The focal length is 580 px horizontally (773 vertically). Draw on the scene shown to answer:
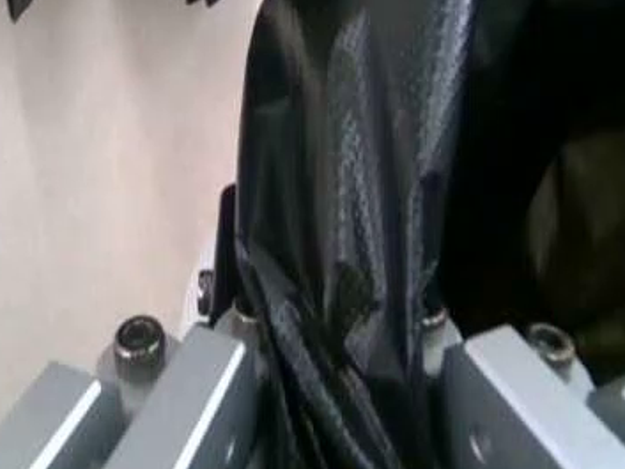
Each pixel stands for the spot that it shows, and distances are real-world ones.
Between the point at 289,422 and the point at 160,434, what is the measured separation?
26 millimetres

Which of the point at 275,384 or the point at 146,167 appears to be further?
the point at 146,167

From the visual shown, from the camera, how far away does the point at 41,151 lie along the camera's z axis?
14.23 inches

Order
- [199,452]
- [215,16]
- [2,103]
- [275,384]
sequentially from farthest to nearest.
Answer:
1. [215,16]
2. [2,103]
3. [275,384]
4. [199,452]

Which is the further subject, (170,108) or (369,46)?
(170,108)

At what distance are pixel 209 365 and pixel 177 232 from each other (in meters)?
0.384

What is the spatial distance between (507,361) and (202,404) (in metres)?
0.042

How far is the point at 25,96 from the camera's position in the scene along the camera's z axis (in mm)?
340

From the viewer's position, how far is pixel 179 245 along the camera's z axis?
18.13 inches

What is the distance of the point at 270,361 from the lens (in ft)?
0.307

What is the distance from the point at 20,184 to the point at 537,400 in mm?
365

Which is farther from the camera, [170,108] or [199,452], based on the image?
[170,108]

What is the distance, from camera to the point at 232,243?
0.367ft

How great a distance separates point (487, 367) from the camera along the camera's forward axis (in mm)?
82

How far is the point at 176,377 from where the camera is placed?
80 mm

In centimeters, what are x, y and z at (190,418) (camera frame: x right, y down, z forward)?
(-1.6, 1.8, 7.4)

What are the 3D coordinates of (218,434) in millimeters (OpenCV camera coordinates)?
(-13, 20, 78)

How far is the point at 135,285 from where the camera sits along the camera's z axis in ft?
1.488

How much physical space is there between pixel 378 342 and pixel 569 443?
2.6cm

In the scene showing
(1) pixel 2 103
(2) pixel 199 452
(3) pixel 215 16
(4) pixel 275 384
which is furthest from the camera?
(3) pixel 215 16

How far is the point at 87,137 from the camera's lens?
0.376m

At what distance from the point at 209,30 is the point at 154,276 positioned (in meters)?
0.161

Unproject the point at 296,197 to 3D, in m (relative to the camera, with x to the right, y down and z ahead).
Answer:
(-0.003, -0.005, 0.094)
